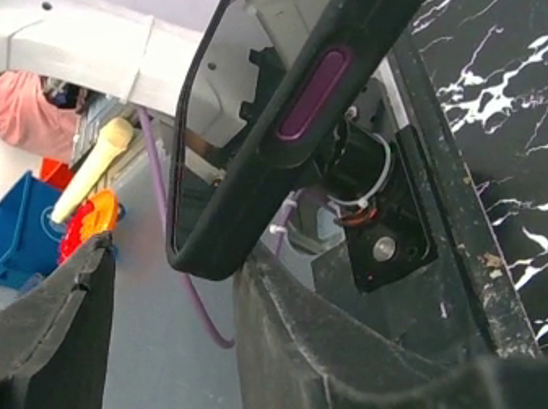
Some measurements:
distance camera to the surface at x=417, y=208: 50 cm.
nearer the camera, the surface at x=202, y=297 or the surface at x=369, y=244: The surface at x=369, y=244.
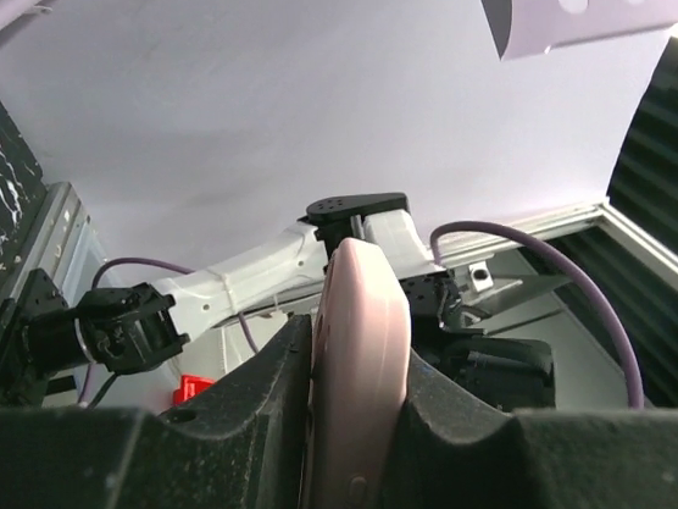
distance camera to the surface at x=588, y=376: 286 cm.
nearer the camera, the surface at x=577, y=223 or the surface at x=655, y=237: The surface at x=577, y=223.
